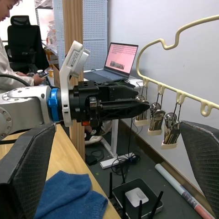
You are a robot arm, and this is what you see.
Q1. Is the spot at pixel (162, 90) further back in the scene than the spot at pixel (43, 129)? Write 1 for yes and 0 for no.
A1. 1

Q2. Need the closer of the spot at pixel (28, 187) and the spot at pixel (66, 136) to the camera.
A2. The spot at pixel (28, 187).

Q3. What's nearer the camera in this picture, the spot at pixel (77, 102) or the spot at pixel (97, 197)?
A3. The spot at pixel (77, 102).

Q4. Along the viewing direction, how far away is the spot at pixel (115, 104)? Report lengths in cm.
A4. 24.0 cm.

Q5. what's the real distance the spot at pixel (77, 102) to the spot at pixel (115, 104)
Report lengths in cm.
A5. 5.0 cm.

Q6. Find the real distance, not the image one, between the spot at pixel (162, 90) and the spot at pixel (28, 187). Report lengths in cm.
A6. 24.0 cm.

